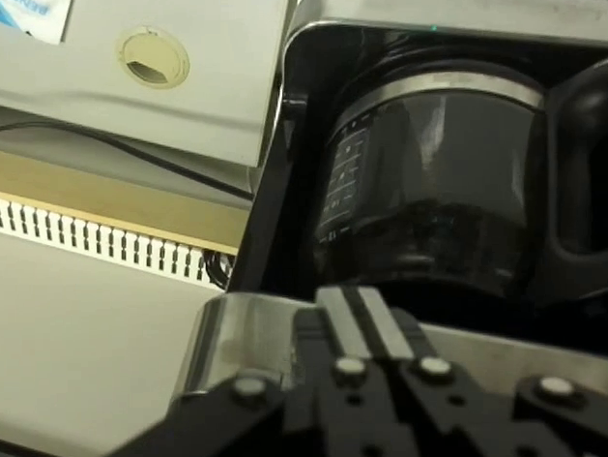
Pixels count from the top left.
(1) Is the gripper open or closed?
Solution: The gripper appears to be closed.
(2) Give the 3D distance separating the dark carafe near (423, 182) and the spot at (557, 360). (in millimeters) Digits only.
Solution: 118
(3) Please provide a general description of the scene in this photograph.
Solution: A black and metallic coffee maker holding a glass pot stands on a pale surface, viewed at a tilt. A dark gripper with light strips and pale round fasteners appears at the lower edge. To the left are a pale panel with a round cream fitting, a dark cable and a white strip with a row of dark slots.
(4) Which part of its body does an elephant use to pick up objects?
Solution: An elephant uses its trunk to pick up objects.
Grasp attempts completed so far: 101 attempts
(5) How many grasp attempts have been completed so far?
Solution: 101 attempts.
(6) How big is the depth gap between the dark carafe near (423, 182) and the spot at (193, 434)? (in millimeters) Digits only.
Solution: 250
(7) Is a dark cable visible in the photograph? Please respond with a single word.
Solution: Yes
